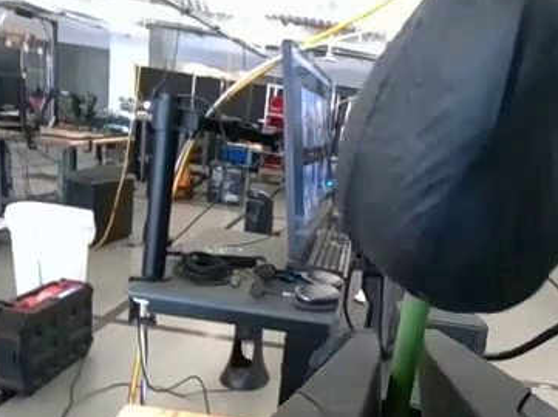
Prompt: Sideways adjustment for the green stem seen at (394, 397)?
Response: Left 0.2cm.

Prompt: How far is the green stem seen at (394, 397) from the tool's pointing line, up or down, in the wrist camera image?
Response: Down 0.4cm.

